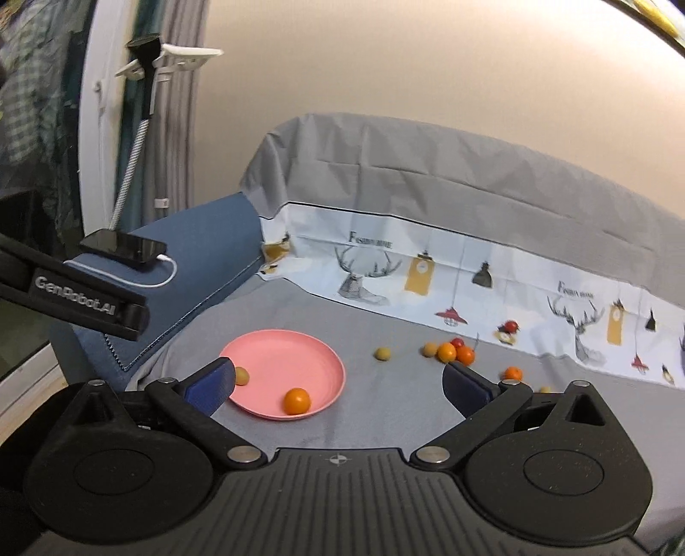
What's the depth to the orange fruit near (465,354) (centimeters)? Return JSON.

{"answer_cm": 56.7}

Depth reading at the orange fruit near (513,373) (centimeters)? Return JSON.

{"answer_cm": 52.9}

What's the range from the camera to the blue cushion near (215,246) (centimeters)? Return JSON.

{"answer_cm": 61.5}

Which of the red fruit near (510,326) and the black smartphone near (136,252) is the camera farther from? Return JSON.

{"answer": "red fruit"}

